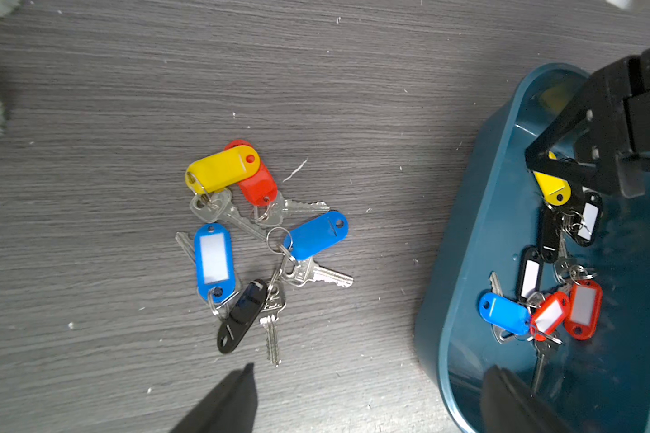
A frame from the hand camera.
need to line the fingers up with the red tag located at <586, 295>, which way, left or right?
right
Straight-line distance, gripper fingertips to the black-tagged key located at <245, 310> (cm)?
12.4 cm
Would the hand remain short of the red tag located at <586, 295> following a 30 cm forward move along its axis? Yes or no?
no
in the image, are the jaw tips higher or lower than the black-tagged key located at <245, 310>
lower
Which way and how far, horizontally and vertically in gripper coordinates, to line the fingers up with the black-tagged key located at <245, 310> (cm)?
7.4 cm left, then 4.9 cm down
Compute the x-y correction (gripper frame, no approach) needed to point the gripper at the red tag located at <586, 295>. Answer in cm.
19.1 cm right, then 8.4 cm down
